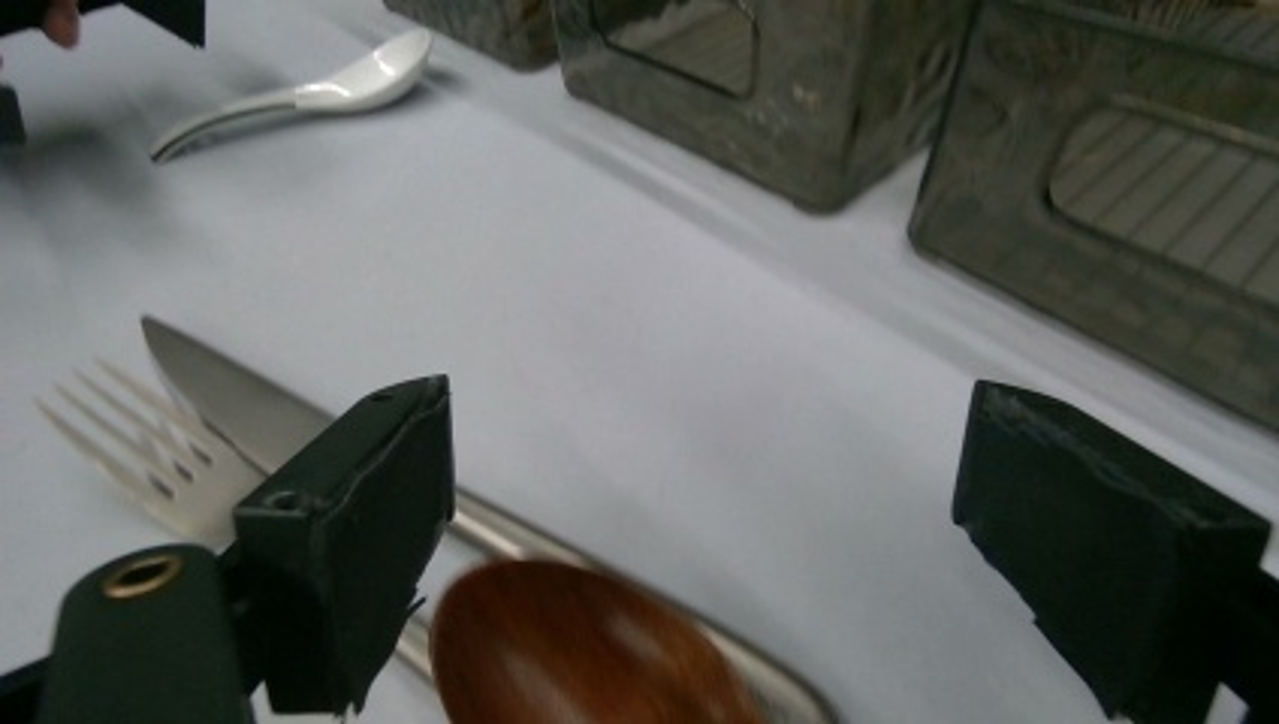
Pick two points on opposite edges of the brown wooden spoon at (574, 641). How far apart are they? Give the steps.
Physical span ~ 5.1 cm
Endpoints: (429, 641), (710, 641)
Apparent span = 710 - 429 = 281 px
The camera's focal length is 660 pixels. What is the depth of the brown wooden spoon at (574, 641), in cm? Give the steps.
Depth = focal length * physical span / apparent span = 660 * 5.1 / 281 = 12.0 cm
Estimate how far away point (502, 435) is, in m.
0.176
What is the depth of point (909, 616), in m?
0.136
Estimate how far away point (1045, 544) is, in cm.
7.8
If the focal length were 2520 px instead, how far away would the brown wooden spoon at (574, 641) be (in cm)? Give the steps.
Depth = focal length * physical span / apparent span = 2520 * 5.1 / 281 = 45.7 cm
